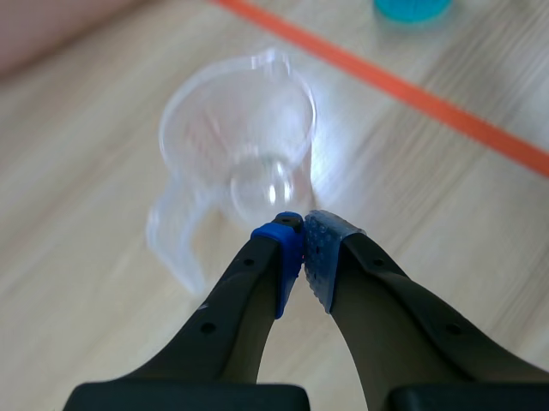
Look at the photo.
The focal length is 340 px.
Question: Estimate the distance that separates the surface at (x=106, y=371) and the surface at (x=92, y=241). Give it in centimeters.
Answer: 10.4cm

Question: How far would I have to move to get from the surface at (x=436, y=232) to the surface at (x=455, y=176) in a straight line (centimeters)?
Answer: 4.7cm

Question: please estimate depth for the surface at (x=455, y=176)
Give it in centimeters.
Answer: 25.0cm

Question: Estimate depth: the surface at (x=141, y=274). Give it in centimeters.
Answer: 26.1cm

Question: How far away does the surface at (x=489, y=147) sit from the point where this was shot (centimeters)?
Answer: 25.4cm

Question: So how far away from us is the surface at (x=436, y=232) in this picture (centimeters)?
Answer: 23.7cm

